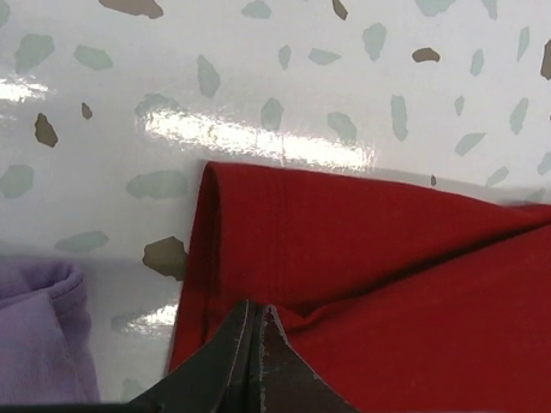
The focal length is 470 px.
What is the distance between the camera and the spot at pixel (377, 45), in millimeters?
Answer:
191 mm.
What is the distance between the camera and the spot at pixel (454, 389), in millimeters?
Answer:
243 mm.
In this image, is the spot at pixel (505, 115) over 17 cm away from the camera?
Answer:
Yes.
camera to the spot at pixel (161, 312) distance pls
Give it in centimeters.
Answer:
17.5 cm.
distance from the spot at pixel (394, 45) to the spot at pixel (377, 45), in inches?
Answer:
0.3 in.
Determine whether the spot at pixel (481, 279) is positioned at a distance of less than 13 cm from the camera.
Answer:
No.
